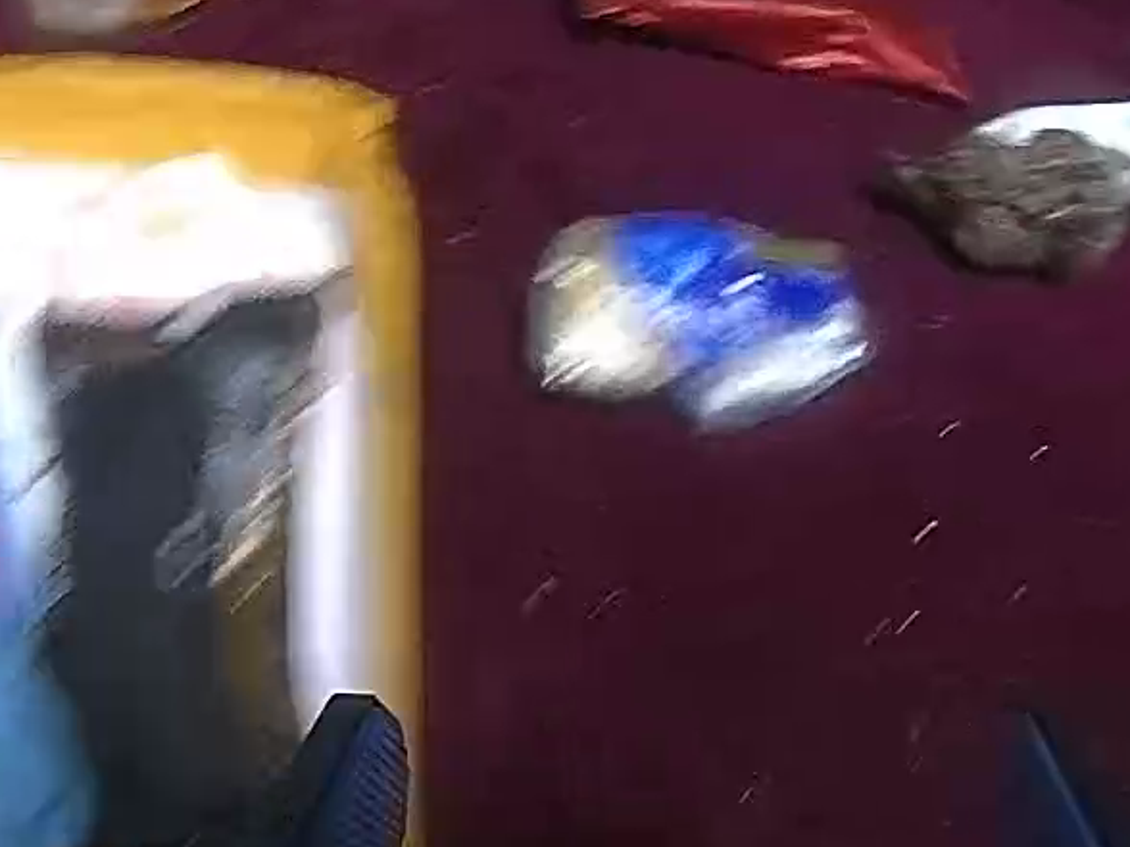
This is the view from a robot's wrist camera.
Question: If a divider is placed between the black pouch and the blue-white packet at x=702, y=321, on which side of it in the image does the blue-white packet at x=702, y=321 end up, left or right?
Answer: right

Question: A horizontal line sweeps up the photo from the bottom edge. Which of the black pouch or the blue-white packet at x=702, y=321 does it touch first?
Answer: the black pouch

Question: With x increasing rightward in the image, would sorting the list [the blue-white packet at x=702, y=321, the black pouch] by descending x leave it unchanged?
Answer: yes

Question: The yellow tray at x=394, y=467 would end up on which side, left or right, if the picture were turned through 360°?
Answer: left

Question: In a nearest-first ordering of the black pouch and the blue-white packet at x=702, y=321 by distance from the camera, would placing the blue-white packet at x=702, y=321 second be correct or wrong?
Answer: correct

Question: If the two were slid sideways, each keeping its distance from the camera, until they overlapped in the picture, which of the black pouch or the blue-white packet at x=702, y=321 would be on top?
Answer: the black pouch

